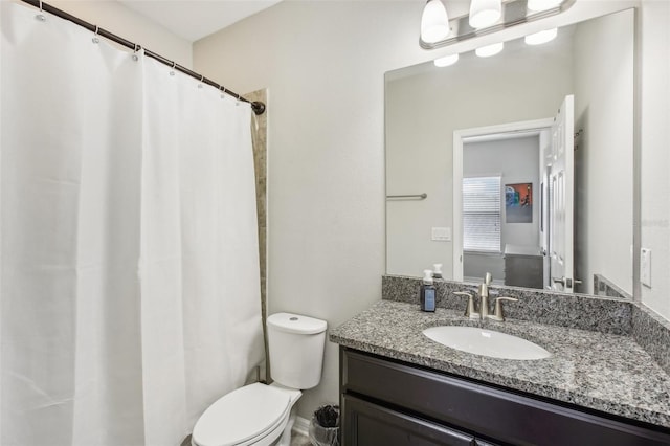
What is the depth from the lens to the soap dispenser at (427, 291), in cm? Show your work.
Edges: (427, 269), (427, 312)
Physical span parallel to the image plane ≈ 19.1 cm
Span in pixels = 312 − 269 = 43 px
Focal length ≈ 300 px
Depth = focal length × physical span / span in pixels = 300 × 19.1 / 43 = 133.3 cm
